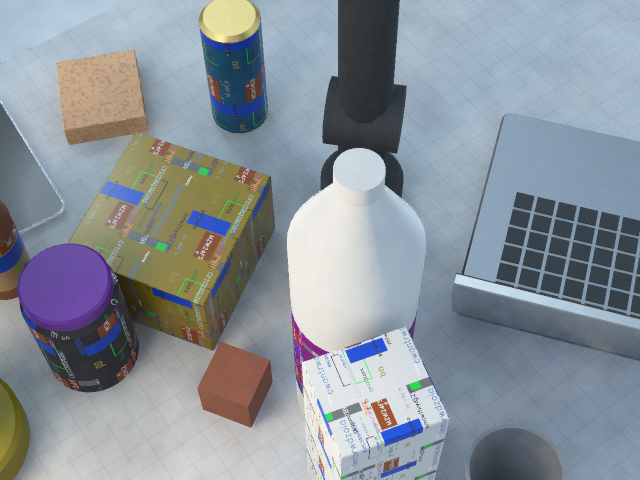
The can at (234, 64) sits 92.0 centimeters from the camera.
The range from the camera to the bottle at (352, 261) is 63.6 centimeters.
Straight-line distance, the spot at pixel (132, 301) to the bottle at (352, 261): 29.3 centimeters.
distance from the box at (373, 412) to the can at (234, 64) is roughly 38.9 centimeters
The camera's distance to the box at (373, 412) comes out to 64.6 centimeters.
